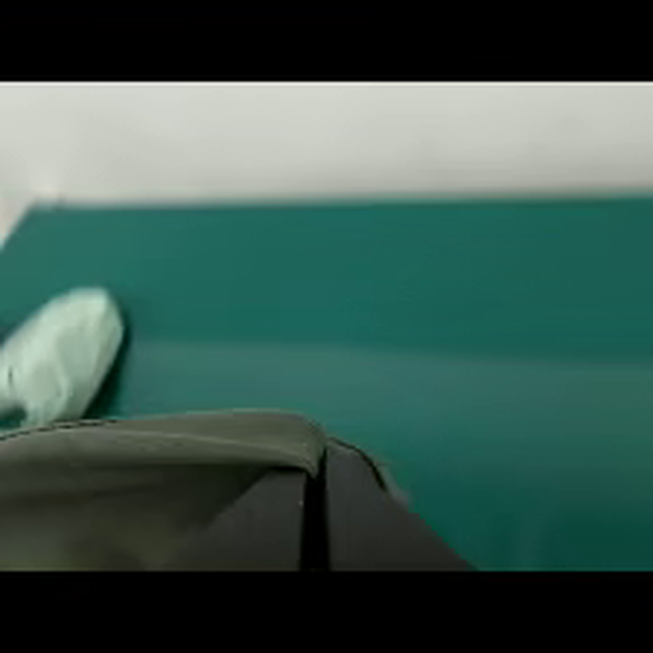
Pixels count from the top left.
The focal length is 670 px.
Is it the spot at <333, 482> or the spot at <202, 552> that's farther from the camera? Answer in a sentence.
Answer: Of the spot at <333, 482> and the spot at <202, 552>, the one with the larger depth is the spot at <333, 482>.
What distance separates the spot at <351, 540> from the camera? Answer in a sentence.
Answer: As far as I can tell, the spot at <351, 540> is 117 millimetres from the camera.
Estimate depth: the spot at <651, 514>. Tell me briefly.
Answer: The camera depth at the spot at <651, 514> is 454 millimetres.
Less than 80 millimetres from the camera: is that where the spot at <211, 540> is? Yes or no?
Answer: No
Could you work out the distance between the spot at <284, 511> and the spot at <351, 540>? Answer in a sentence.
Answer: Taking depth into account, the spot at <284, 511> and the spot at <351, 540> are 15 millimetres apart.
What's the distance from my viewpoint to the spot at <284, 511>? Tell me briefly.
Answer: The spot at <284, 511> is at a depth of 126 millimetres.
